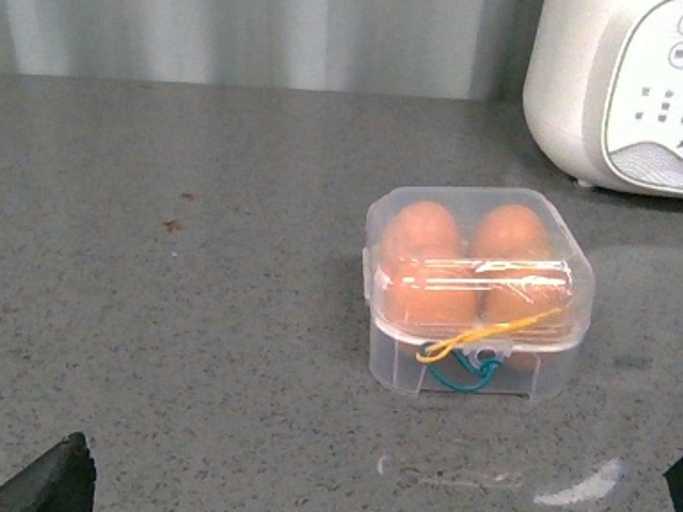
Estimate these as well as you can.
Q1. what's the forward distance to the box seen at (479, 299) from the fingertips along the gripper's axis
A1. Around 19.4 centimeters to go.

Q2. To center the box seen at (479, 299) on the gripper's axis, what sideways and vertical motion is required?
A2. The in-plane displacement from the gripper axis to the box seen at (479, 299) amounts to 6.1 centimeters to the right and 8.1 centimeters down.

